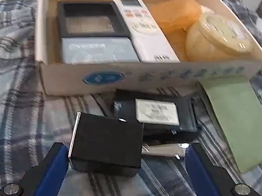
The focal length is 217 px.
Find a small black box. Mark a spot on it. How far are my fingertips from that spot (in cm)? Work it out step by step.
Where the fingertips would meet: at (126, 146), depth ≈ 13.1 cm
Small black box: at (107, 146), depth ≈ 11.8 cm
Ahead = object depth - fingertip depth = 11.8 - 13.1 = -1.3 cm
Right of the fingertips ≈ -1.1 cm
Down from the fingertips ≈ -0.3 cm
Straight-line distance = √(ahead² + right² + down²) = √((-1.3)² + (-1.1)² + (-0.3)²) = 1.7 cm
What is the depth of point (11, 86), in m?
0.16
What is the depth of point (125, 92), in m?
0.17
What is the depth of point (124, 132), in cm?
12.6
